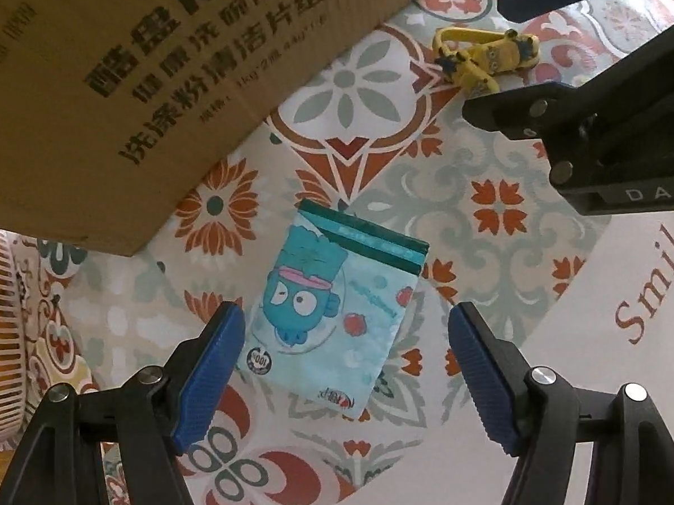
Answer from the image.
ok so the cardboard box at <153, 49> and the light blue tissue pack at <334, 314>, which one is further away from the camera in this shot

The light blue tissue pack.

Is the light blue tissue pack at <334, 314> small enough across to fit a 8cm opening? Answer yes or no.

Yes.

